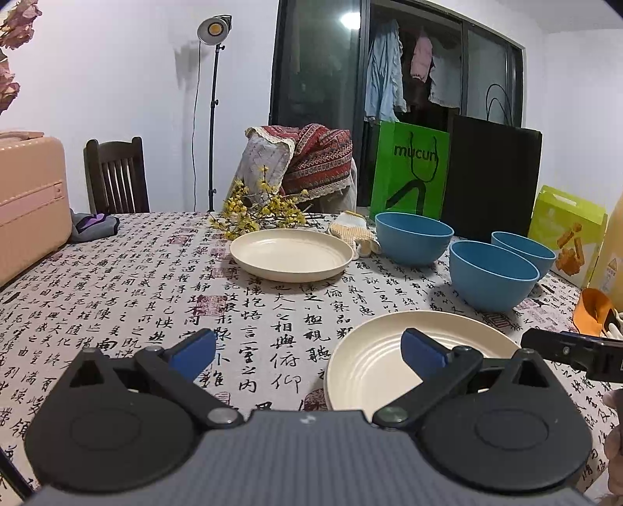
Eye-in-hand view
Taking depth into account, what's the distance between the spot at pixel (158, 468) and the spot at pixel (308, 41)?
A. 4373mm
B. 2431mm
Answer:
B
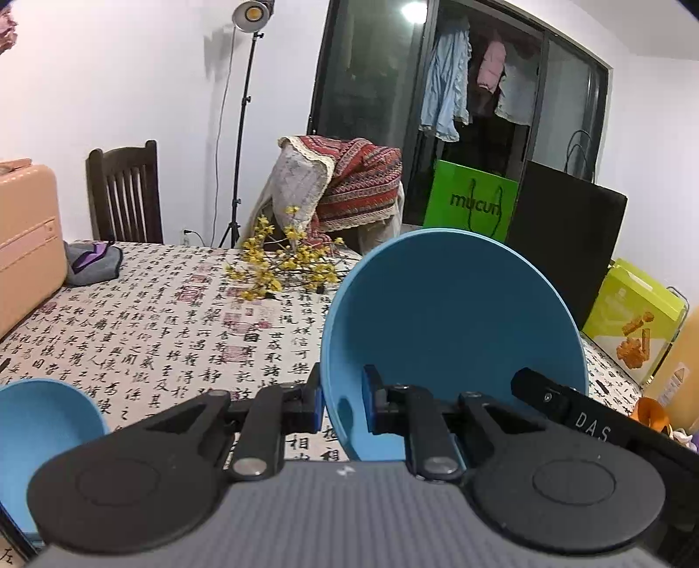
Taking depth into account, what's the distance between the spot at pixel (174, 149) and the spot at pixel (501, 441)?
A. 1653mm
B. 439mm
C. 852mm
Answer:
A
